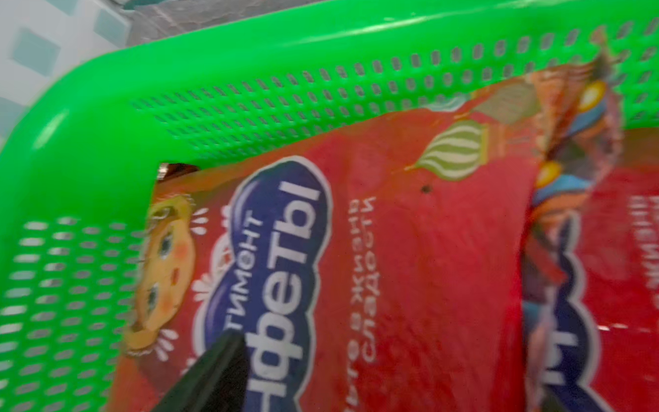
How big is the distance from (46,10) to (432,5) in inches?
14.41

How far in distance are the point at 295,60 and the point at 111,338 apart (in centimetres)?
18.3

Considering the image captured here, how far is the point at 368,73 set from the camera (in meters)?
0.12

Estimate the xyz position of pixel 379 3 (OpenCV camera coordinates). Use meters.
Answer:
(0.017, -0.065, 0.107)

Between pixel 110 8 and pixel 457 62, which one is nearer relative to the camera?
pixel 457 62

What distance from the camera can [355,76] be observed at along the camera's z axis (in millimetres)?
127

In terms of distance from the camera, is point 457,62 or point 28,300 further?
point 28,300

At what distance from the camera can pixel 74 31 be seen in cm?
32.1

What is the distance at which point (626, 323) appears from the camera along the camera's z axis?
10.6 centimetres

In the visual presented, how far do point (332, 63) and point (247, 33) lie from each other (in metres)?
0.03

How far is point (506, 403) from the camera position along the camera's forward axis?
78 mm

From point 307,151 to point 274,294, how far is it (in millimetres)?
51

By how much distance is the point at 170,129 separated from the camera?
173 mm

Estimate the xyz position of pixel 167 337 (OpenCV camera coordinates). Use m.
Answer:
(-0.070, 0.053, 0.159)

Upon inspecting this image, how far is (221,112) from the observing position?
15.8cm

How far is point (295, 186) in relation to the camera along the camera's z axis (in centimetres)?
13.1

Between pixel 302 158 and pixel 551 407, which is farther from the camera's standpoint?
pixel 302 158

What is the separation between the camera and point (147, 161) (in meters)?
0.19

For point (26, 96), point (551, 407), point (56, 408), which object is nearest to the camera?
point (551, 407)

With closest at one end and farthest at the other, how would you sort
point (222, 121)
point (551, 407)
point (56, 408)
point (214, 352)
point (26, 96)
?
1. point (551, 407)
2. point (214, 352)
3. point (222, 121)
4. point (56, 408)
5. point (26, 96)

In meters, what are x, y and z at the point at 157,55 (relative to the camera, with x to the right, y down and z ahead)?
(-0.073, -0.061, 0.141)

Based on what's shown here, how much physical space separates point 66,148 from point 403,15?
16.7cm
